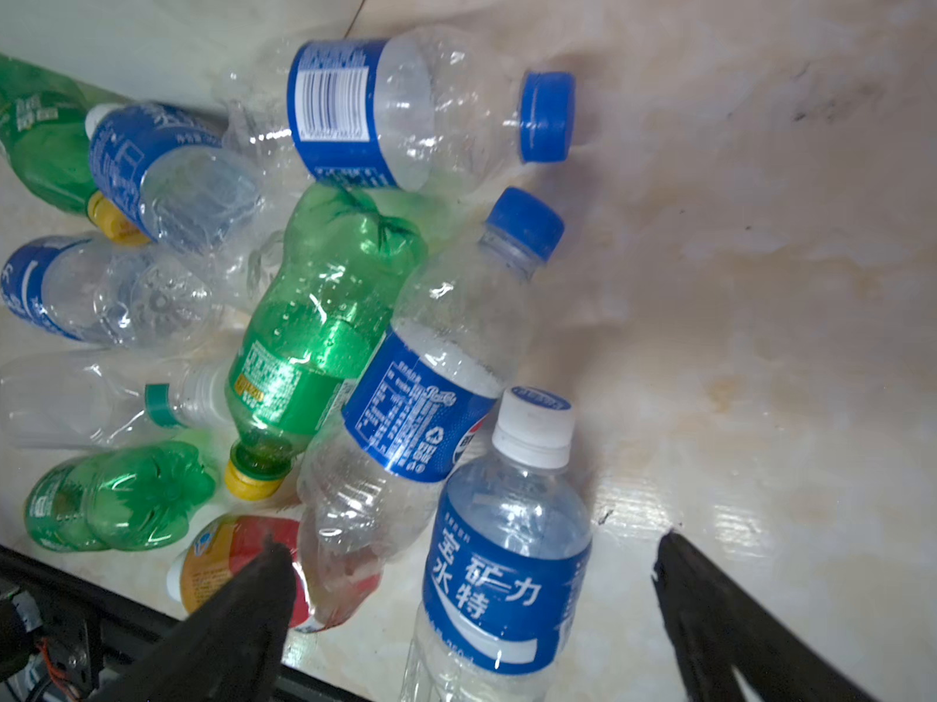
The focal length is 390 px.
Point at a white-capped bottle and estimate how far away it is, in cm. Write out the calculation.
Pixel: (506, 584)
Opposite edges: (431, 537), (585, 569)
Apparent span = sqrt((585 - 431)^2 + (569 - 537)^2) = 157 px
Real span ≈ 5.9 cm
Distance from the camera = focal length * real span / apparent span = 390 * 5.9 / 157 = 14.7 cm
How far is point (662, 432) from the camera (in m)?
0.172
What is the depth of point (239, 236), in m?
0.181
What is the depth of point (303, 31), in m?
0.196
